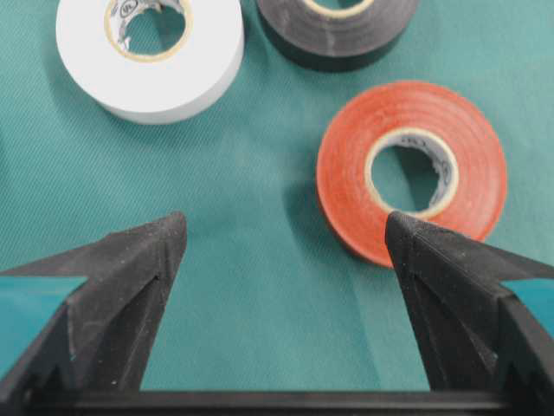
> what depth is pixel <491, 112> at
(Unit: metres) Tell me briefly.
The estimated depth of pixel <491, 112> from the camera is 0.237 meters.
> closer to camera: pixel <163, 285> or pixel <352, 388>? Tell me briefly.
Checking pixel <163, 285> against pixel <352, 388>, the one with less depth is pixel <163, 285>.
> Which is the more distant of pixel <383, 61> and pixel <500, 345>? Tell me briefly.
Between pixel <383, 61> and pixel <500, 345>, the one lying at greater depth is pixel <383, 61>.
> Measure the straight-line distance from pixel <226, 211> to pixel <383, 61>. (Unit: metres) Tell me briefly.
The Euclidean distance from pixel <226, 211> to pixel <383, 61> measures 0.095 meters.
